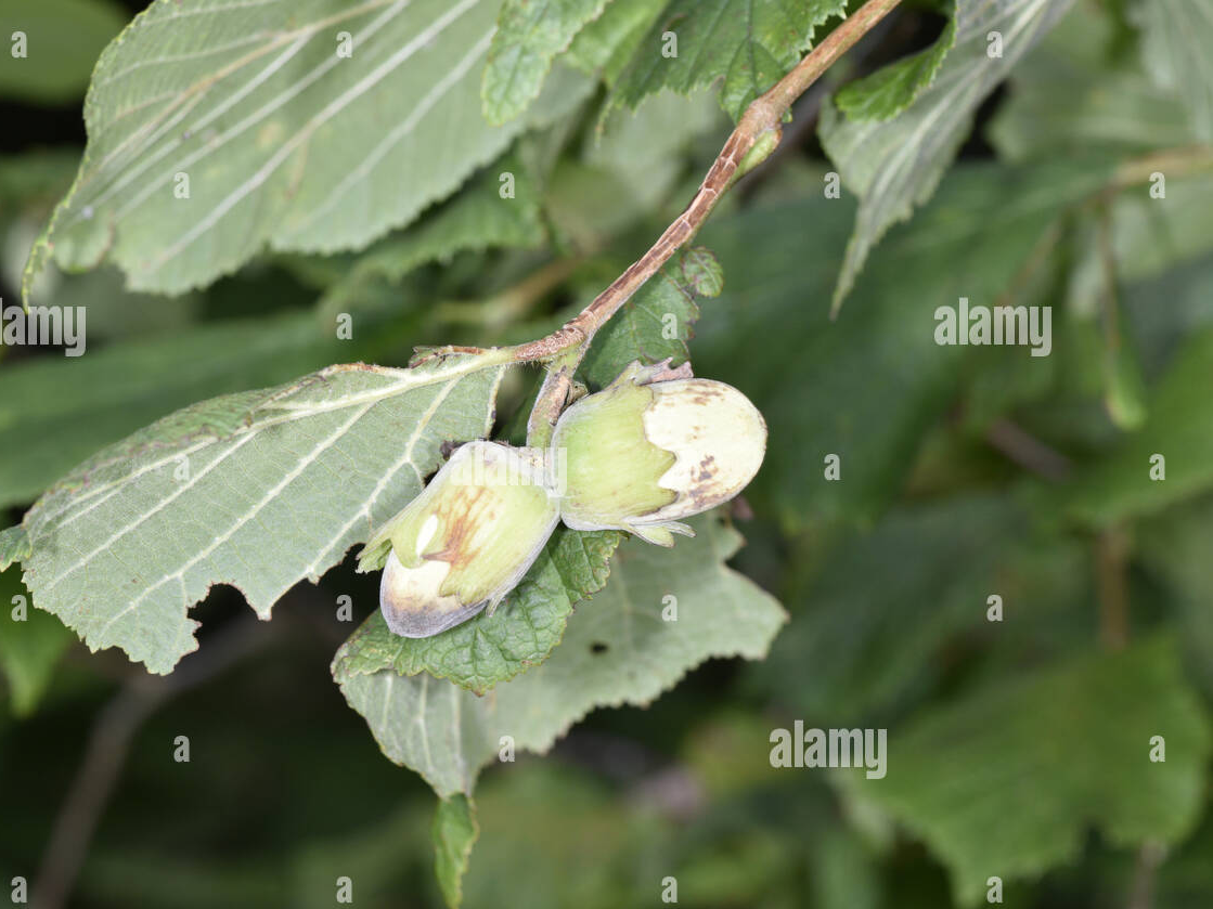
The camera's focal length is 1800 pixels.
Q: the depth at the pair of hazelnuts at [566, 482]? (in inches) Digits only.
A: 6.6
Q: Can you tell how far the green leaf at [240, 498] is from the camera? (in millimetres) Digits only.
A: 183
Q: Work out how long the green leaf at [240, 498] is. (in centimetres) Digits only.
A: 5.2
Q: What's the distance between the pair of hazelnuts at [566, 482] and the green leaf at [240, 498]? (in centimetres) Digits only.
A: 3.6
